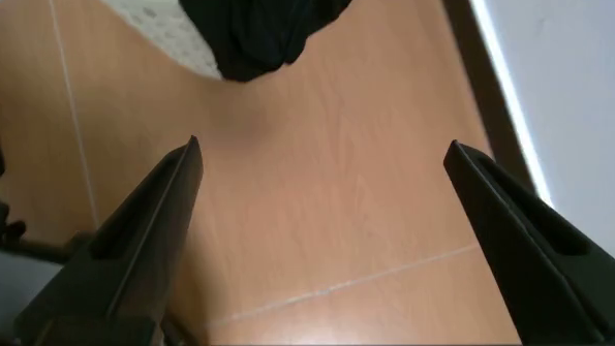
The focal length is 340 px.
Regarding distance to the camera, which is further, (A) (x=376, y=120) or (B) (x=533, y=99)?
(A) (x=376, y=120)

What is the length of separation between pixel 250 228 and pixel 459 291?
43.6 centimetres

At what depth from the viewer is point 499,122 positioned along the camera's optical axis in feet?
2.20

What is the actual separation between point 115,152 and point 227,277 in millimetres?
343

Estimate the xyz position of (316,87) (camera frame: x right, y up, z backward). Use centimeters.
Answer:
(2.1, 18.1, -71.0)

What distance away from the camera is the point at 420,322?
0.67 m

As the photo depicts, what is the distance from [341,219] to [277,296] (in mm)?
197

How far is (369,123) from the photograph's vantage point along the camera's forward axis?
70.7cm

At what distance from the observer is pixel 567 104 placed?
20.44 inches

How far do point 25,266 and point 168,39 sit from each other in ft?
1.19

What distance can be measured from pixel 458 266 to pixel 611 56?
1.409ft

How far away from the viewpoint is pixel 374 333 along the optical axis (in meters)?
0.66

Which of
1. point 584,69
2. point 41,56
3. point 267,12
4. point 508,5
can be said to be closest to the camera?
point 267,12

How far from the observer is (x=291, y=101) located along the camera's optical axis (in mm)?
704

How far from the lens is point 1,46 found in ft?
2.26

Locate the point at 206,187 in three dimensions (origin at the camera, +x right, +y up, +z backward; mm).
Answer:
(-204, -29, -677)

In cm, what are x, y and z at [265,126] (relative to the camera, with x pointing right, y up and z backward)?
(-8.7, 9.6, -69.6)

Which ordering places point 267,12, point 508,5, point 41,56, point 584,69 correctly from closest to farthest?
point 267,12 < point 584,69 < point 508,5 < point 41,56

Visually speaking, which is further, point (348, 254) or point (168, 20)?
point (348, 254)

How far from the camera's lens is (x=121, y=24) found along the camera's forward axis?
705 millimetres

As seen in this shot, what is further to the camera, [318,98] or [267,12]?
[318,98]

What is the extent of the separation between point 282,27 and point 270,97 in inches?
11.83

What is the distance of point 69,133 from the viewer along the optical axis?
0.68 m
